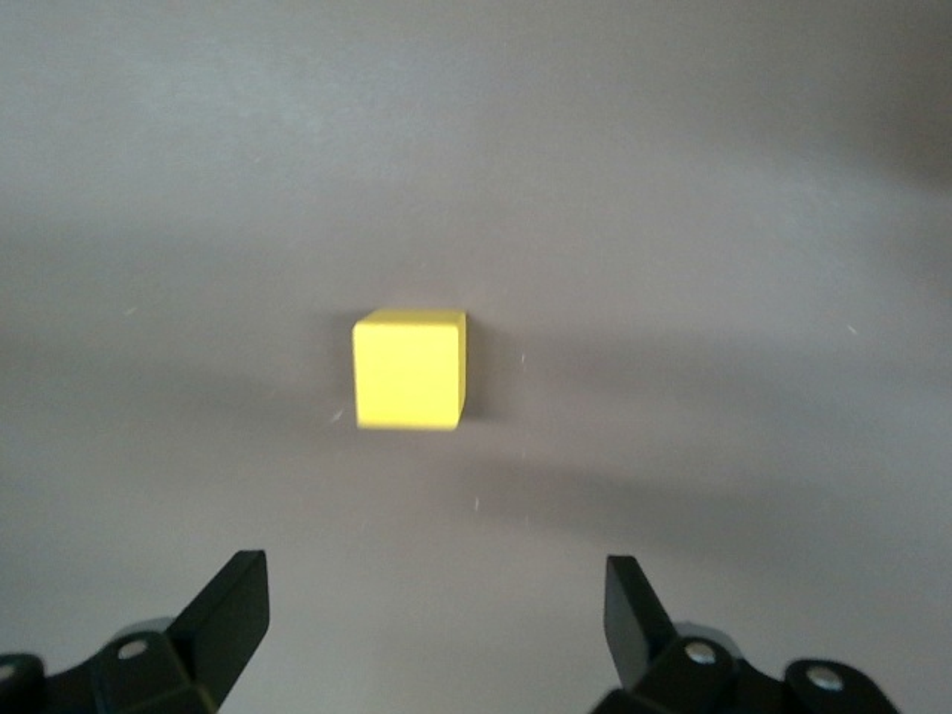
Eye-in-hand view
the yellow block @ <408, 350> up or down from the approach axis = up
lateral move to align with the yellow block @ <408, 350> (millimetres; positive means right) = -21
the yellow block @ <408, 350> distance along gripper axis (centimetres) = 10.8
